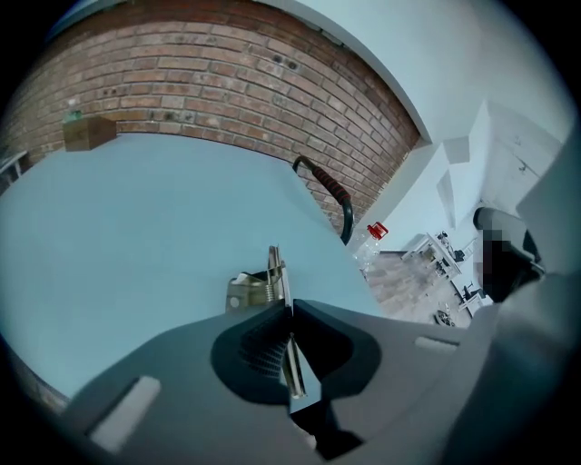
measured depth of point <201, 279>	136 millimetres
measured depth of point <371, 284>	1420 millimetres
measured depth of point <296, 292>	175 millimetres
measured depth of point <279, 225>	263 millimetres
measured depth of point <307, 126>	576 millimetres
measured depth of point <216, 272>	150 millimetres
